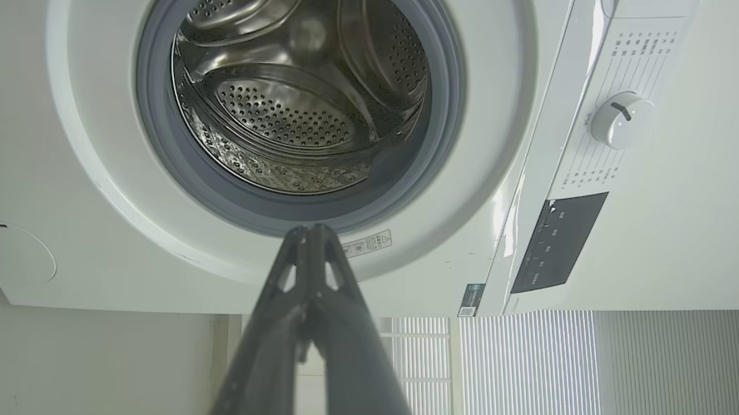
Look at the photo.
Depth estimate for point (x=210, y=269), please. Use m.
Approx. 0.536 m.
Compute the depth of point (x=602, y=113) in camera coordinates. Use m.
Approx. 0.462 m.
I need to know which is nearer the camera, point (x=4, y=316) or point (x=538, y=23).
Point (x=538, y=23).
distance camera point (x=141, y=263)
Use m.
Approx. 0.520 m.
